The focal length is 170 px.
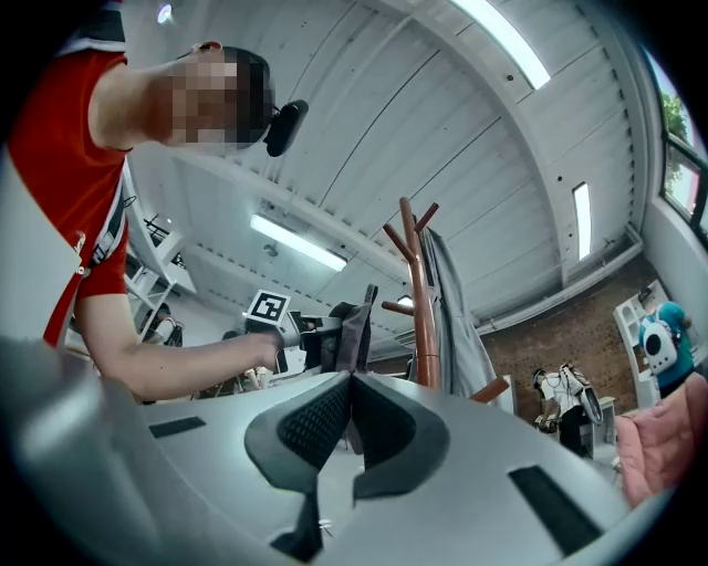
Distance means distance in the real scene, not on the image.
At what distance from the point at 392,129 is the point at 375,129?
0.139 meters

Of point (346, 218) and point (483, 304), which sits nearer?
point (346, 218)

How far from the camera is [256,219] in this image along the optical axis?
1562 millimetres

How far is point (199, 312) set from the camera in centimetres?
401.3

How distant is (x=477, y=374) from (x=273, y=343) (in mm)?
345

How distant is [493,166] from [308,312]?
4.109 m

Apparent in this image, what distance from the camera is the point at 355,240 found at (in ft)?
6.313

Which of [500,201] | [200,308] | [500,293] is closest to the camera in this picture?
[500,201]

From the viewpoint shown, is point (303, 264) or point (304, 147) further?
point (303, 264)

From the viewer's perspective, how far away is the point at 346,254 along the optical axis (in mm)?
2301

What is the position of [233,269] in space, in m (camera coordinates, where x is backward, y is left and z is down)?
(-2.846, 2.358, -0.227)

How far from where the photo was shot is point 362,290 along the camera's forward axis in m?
2.920

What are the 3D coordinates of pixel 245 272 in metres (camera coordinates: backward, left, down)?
(-2.937, 2.154, -0.164)

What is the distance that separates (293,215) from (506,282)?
3364 millimetres

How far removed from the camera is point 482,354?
252mm

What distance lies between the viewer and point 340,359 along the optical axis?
0.264 metres

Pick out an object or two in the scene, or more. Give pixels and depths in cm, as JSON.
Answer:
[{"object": "coat stand", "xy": [419, 287], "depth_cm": 28.7}]

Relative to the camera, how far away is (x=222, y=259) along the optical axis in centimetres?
276.0
